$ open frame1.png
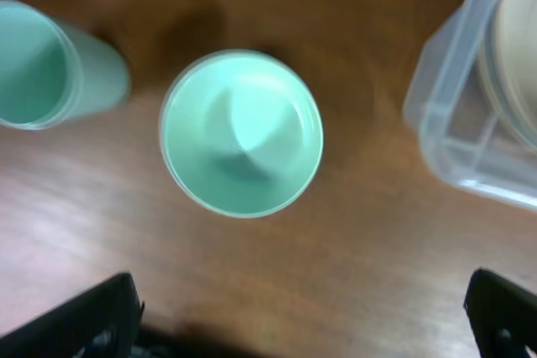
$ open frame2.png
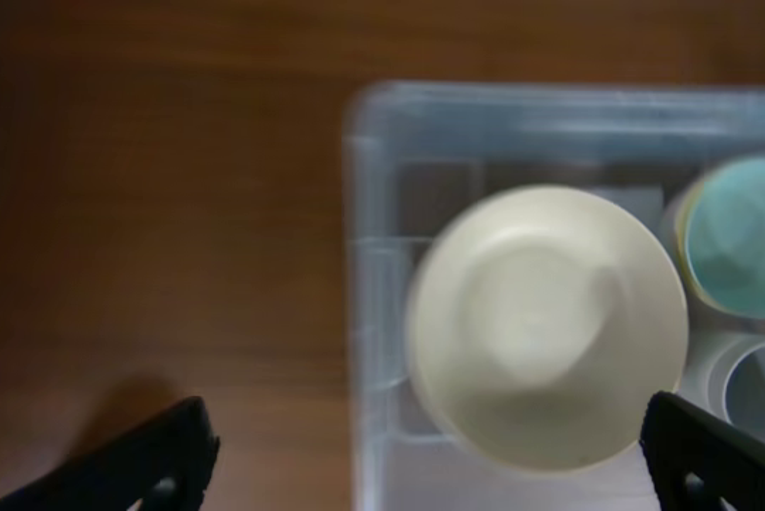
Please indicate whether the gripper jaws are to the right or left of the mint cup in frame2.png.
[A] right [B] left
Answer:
B
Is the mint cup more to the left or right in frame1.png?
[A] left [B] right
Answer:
A
